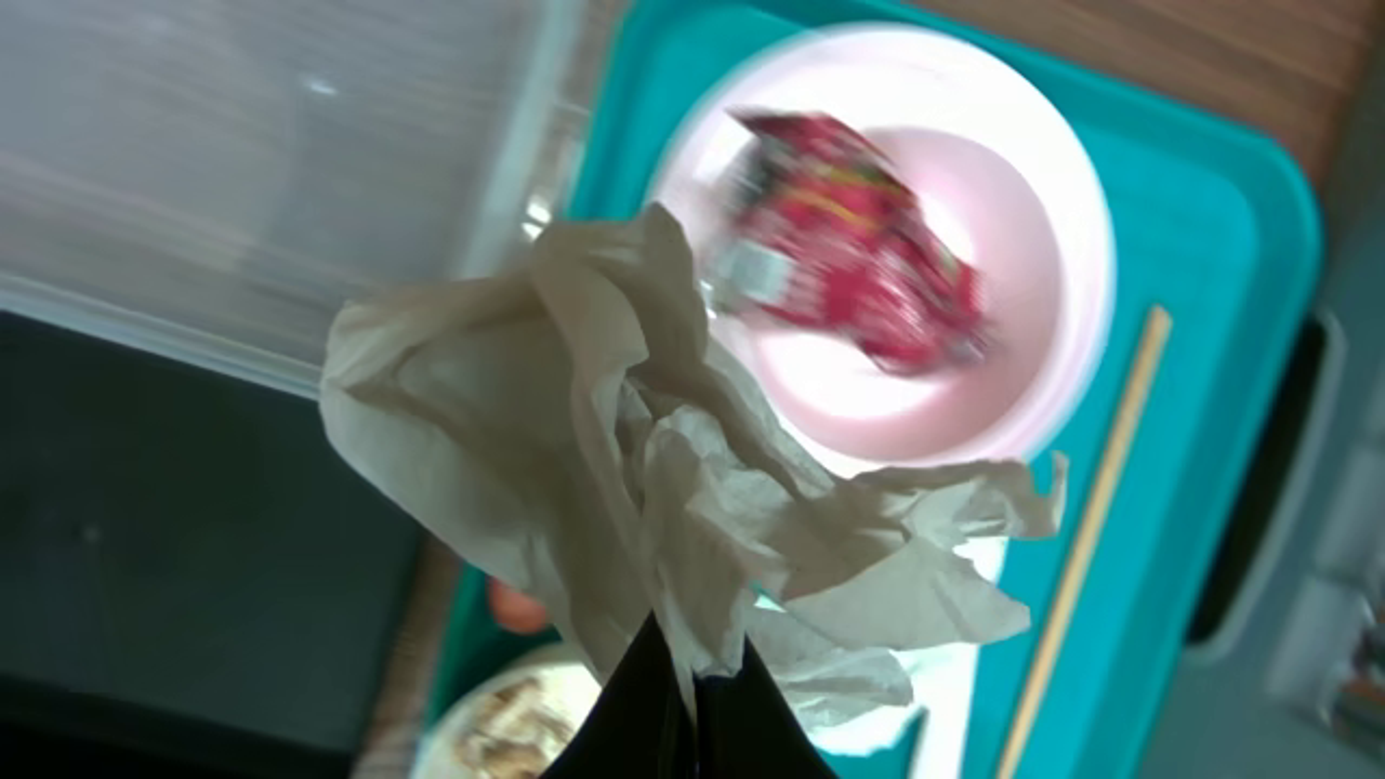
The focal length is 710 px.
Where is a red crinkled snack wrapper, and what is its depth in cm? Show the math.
Position in the image: (834, 260)
Edges: (817, 328), (891, 174)
Size in pixels = √((891 − 817)² + (328 − 174)²) = 171 px
True size ≈ 6.0 cm
Distance from the camera = focal length × true size ÷ size in pixels = 710 × 6.0 ÷ 171 = 24.9 cm
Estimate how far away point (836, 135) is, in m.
0.199
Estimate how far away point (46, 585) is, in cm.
27.7
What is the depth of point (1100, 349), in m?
0.300
